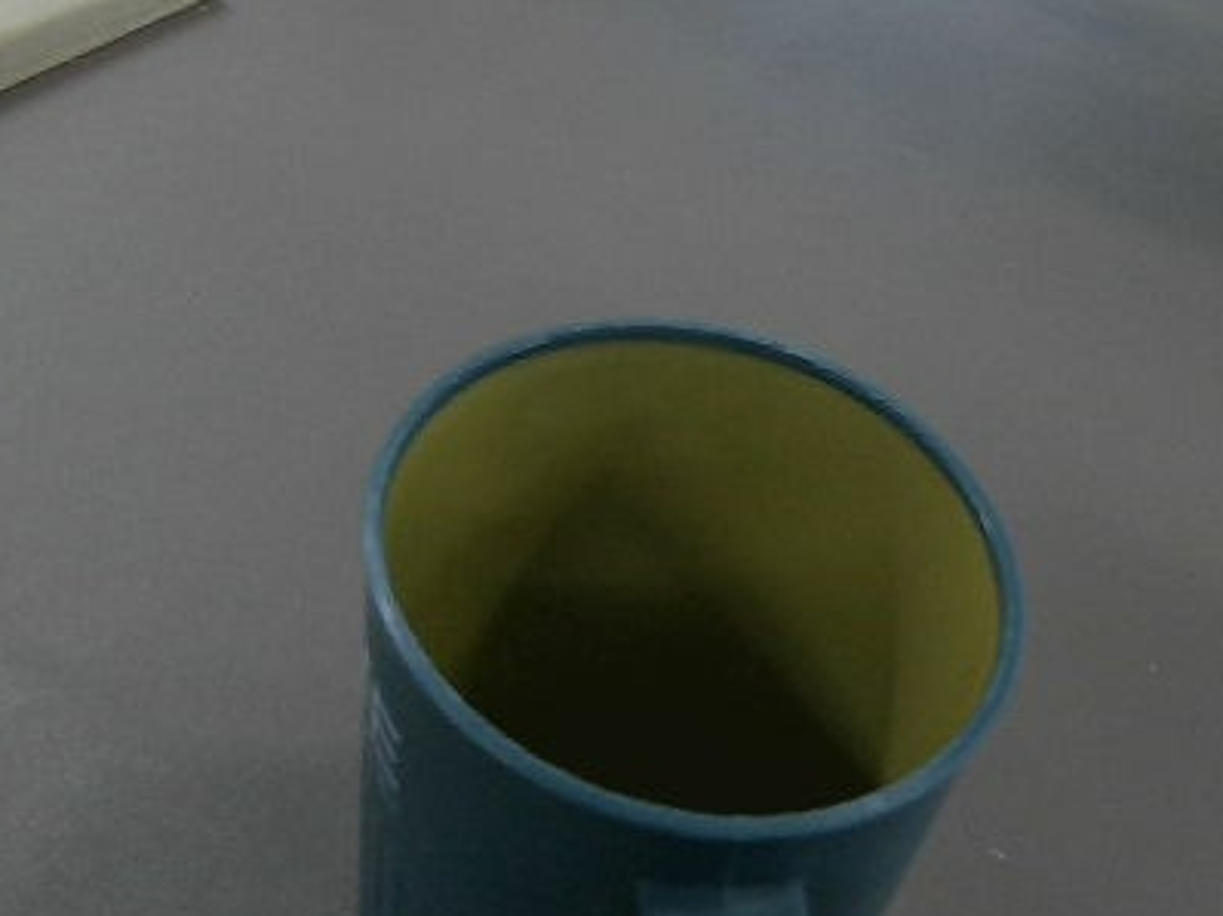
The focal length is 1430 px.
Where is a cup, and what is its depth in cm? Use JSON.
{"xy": [696, 594], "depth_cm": 23.0}
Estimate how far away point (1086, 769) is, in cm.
27.3
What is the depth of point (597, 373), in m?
0.207
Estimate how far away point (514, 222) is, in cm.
39.5
